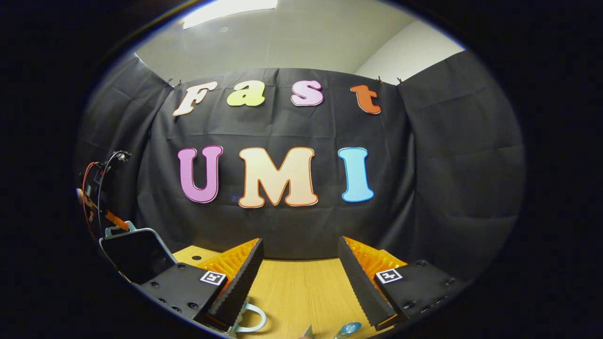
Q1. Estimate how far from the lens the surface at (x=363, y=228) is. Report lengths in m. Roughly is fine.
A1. 0.70 metres

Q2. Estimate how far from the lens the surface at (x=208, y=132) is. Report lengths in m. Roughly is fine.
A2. 0.67 metres

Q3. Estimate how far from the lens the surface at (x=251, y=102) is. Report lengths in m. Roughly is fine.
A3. 0.74 metres

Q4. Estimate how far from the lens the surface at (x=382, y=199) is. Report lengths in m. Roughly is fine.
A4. 0.73 metres

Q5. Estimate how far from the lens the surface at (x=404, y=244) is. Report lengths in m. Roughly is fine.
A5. 0.76 metres

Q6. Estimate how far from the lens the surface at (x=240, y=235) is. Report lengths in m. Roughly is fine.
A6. 0.63 metres

